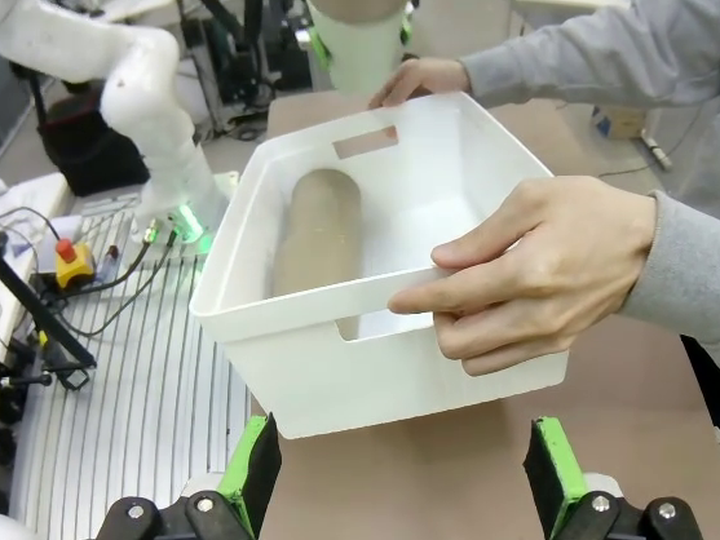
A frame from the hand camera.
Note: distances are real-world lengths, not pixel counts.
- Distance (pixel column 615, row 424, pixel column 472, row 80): 17.4 in.
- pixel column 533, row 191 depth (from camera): 7.8 in.
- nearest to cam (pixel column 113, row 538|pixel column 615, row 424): Pixel column 113, row 538.
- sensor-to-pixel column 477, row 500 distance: 18.2 in.
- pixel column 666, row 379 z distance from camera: 20.6 in.
